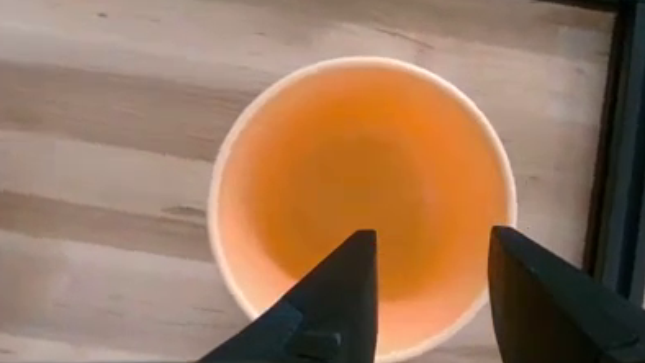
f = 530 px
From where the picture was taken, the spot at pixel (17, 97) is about 25 centimeters away.
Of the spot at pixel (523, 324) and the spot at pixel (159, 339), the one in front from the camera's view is the spot at pixel (523, 324).
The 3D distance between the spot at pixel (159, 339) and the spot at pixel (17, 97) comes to 12 centimeters.
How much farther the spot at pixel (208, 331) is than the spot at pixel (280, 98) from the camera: 9 centimeters.
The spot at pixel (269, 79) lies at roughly 24 centimeters from the camera.
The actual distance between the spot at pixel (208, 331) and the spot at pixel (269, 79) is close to 11 centimeters.
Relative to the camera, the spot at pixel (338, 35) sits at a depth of 24 centimeters.
